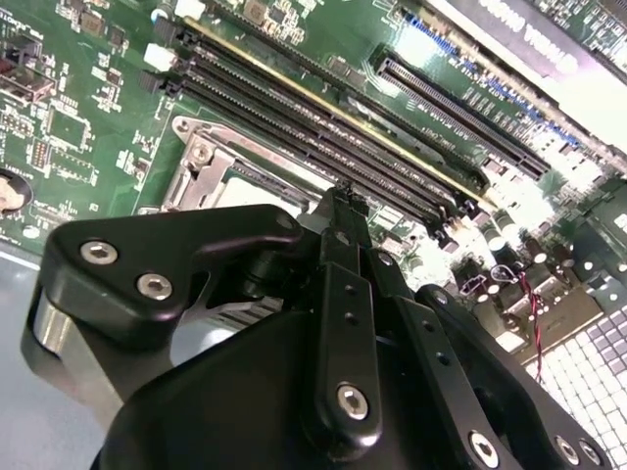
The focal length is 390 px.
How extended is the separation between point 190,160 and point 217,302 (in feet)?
0.314

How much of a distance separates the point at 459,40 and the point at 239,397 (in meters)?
0.085

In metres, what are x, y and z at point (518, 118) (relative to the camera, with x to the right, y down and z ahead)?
(0.089, -0.049, 0.165)

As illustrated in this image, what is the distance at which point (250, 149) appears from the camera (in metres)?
0.176

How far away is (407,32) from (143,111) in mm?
115

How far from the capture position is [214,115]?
0.169 m

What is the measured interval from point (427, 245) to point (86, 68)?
0.179 meters

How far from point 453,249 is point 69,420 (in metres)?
0.339

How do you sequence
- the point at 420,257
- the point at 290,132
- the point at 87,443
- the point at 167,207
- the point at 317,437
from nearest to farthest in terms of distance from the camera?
the point at 317,437
the point at 290,132
the point at 167,207
the point at 420,257
the point at 87,443

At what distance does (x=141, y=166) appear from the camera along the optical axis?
185 millimetres

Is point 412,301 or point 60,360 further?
point 412,301

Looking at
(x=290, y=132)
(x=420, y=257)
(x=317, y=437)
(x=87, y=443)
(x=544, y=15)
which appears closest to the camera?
(x=317, y=437)

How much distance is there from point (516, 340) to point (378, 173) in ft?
0.399

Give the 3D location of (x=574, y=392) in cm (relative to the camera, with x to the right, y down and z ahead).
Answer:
(12.4, 7.5, 18.1)

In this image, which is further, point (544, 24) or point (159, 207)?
point (159, 207)

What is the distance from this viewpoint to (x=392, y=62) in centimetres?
14.3

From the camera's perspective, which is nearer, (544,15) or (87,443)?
(544,15)

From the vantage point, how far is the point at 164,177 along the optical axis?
18.9 centimetres

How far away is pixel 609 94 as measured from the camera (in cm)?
9.1

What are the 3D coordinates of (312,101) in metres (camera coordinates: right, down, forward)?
(0.000, -0.055, 0.161)

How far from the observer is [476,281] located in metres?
0.210

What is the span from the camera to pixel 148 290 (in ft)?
0.228

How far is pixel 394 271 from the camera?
0.395 ft
